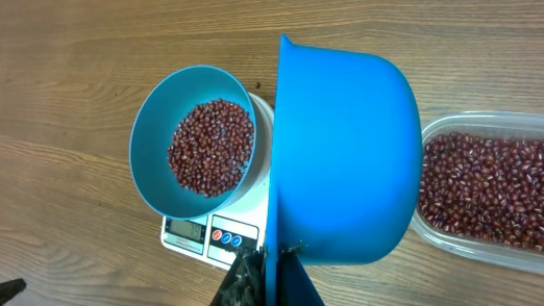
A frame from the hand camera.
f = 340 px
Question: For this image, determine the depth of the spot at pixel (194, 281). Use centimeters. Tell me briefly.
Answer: The spot at pixel (194, 281) is at a depth of 44.7cm.

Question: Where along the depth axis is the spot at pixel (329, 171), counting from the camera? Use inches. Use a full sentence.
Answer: The spot at pixel (329, 171) lies at roughly 3.6in from the camera.

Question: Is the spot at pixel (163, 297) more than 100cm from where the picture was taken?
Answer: No

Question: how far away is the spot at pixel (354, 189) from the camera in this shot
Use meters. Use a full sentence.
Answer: In this image, the depth of the spot at pixel (354, 189) is roughly 0.093m.

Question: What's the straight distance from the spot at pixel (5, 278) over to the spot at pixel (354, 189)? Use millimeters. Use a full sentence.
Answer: The spot at pixel (354, 189) lies at a distance from the spot at pixel (5, 278) of about 749mm.

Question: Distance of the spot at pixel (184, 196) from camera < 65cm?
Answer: Yes

